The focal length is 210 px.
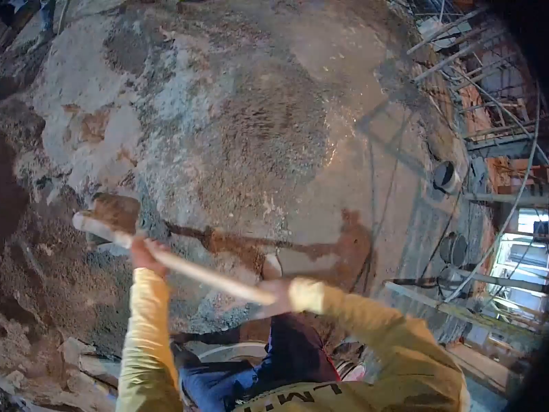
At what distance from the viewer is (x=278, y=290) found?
0.419 metres

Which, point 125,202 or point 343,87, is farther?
point 343,87

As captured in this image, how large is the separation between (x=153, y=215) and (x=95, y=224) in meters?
0.452

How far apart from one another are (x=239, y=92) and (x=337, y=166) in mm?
709

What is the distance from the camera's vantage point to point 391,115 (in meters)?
1.342

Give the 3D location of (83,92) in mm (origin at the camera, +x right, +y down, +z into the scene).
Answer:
(-1004, -660, 662)

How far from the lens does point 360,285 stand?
1.217 metres

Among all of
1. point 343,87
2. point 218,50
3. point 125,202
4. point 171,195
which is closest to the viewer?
point 125,202

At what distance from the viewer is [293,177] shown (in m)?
1.062

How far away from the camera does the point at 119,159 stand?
2.187ft

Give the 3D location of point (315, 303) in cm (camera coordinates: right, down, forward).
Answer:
(8.8, 19.6, 39.0)

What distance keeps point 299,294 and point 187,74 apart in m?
0.868

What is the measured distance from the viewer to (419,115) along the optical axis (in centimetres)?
138.9

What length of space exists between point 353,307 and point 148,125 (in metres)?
1.016

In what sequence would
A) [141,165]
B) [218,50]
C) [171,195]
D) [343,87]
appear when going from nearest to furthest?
[171,195] → [141,165] → [218,50] → [343,87]

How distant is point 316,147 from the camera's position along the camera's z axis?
1123 mm

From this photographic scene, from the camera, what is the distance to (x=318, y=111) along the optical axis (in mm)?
1130

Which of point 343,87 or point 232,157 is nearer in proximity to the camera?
point 232,157

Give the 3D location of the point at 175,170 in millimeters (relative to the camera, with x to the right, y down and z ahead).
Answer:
(-342, -127, 670)

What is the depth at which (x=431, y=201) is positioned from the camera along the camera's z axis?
4.556 feet

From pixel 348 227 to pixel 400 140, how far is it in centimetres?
82.9

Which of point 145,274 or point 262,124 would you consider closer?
point 145,274

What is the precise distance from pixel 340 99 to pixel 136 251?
137.0 centimetres
